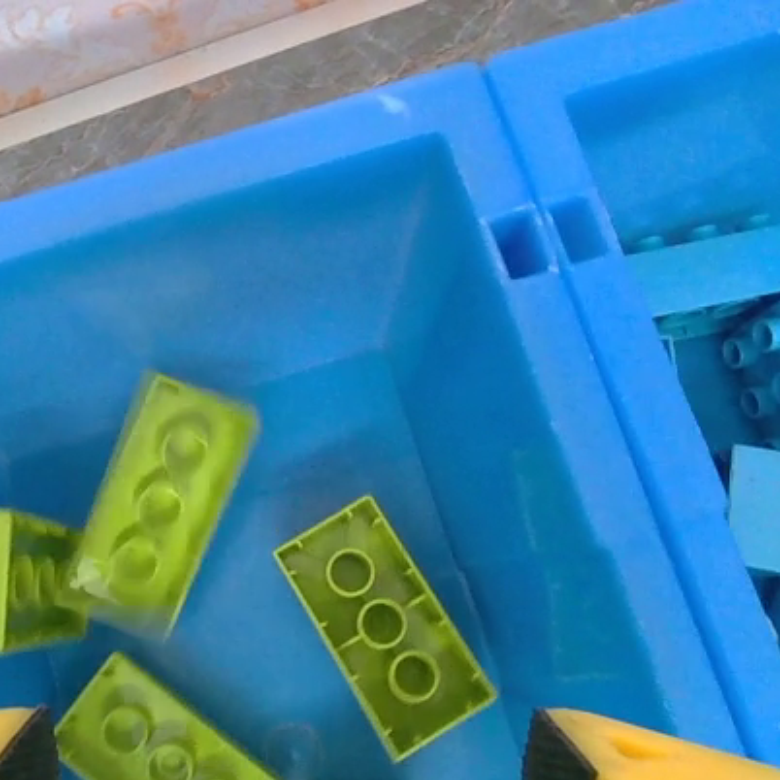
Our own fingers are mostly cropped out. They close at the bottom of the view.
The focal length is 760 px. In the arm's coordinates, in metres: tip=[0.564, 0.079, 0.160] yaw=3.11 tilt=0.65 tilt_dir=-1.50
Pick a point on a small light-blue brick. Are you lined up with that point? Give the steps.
Small light-blue brick: at (755, 262)
Going straight down, the gripper lands at: (321, 667)
Gap right in the picture ≈ 0.122 m
Gap up in the picture ≈ 0.110 m
Picture right, in the arm's axes = (cos(yaw), sin(yaw)) = (cos(3.11), sin(3.11)) = (-1.000, 0.032)
Picture up, in the arm's axes = (-sin(yaw), cos(yaw)) = (-0.032, -1.000)
Move = gap right × picture right + gap up × picture up = 0.122 × (-1.000, 0.032) + 0.110 × (-0.032, -1.000) = (-0.126, -0.106) m
New position = tip + move = (0.564, 0.079) + (-0.126, -0.106) = (0.438, -0.027) m
Distance to move = √((-0.126)² + (-0.106)²) = 0.165 m
Lined up (within 0.02 m)? 0.165 ≥ 0.02, so no
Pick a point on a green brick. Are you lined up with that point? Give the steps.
Green brick: at (402, 654)
Going straight down, the gripper lands at: (321, 667)
Gap right in the picture ≈ 0.022 m
Gap up in the picture ≈ 0.005 m
Picture right, in the arm's axes = (cos(yaw), sin(yaw)) = (cos(3.11), sin(3.11)) = (-1.000, 0.032)
Picture up, in the arm's axes = (-sin(yaw), cos(yaw)) = (-0.032, -1.000)
Move = gap right × picture right + gap up × picture up = 0.022 × (-1.000, 0.032) + 0.005 × (-0.032, -1.000) = (-0.022, -0.004) m
New position = tip + move = (0.564, 0.079) + (-0.022, -0.004) = (0.542, 0.075) m
Distance to move = √((-0.022)² + (-0.004)²) = 0.022 m
Lined up (within 0.02 m)? 0.022 ≥ 0.02, so no
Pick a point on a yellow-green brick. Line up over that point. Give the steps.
Yellow-green brick: at (183, 451)
Going straight down, the gripper lands at: (321, 667)
Gap right in the picture ≈ -0.035 m
Gap up in the picture ≈ 0.057 m
Picture right, in the arm's axes = (cos(yaw), sin(yaw)) = (cos(3.11), sin(3.11)) = (-1.000, 0.032)
Picture up, in the arm's axes = (-sin(yaw), cos(yaw)) = (-0.032, -1.000)
Move = gap right × picture right + gap up × picture up = -0.035 × (-1.000, 0.032) + 0.057 × (-0.032, -1.000) = (0.033, -0.058) m
New position = tip + move = (0.564, 0.079) + (0.033, -0.058) = (0.597, 0.021) m
Distance to move = √(0.033² + (-0.058)²) = 0.067 m
Lined up to begin with (within 0.02 m)? 0.067 ≥ 0.02, so no
